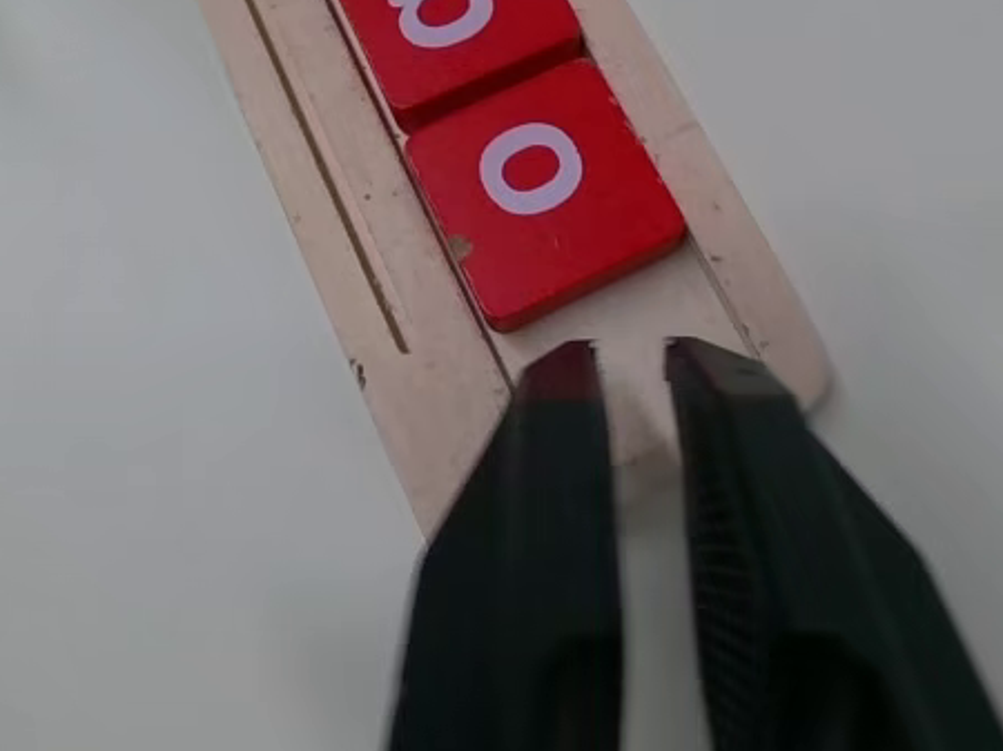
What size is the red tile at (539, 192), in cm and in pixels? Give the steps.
True size ≈ 3.0 cm
Opposite edges: (446, 239), (638, 143)
Size in the image = √((638 - 446)² + (239 - 143)²) = 215 px
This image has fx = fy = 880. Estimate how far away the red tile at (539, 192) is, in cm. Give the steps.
Depth = focal length × true size / size in the image = 880 × 3.0 / 215 = 12.3 cm
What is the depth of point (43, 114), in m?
0.140
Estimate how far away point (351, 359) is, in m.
0.120
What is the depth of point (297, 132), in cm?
13.0
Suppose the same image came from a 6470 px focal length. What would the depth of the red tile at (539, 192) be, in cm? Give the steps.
Depth = focal length × true size / size in the image = 6470 × 3.0 / 215 = 90.3 cm
